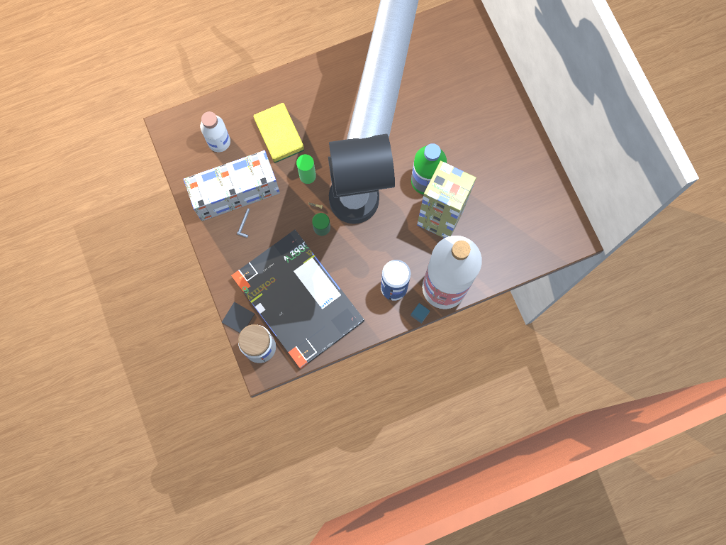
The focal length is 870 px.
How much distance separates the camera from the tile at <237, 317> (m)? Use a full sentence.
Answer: From the viewpoint of this photo, the tile at <237, 317> is 1.72 m away.
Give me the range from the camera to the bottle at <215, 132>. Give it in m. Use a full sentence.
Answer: In this image, the depth of the bottle at <215, 132> is roughly 1.71 m.
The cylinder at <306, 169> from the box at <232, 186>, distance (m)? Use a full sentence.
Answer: The cylinder at <306, 169> and the box at <232, 186> are 0.15 m apart.
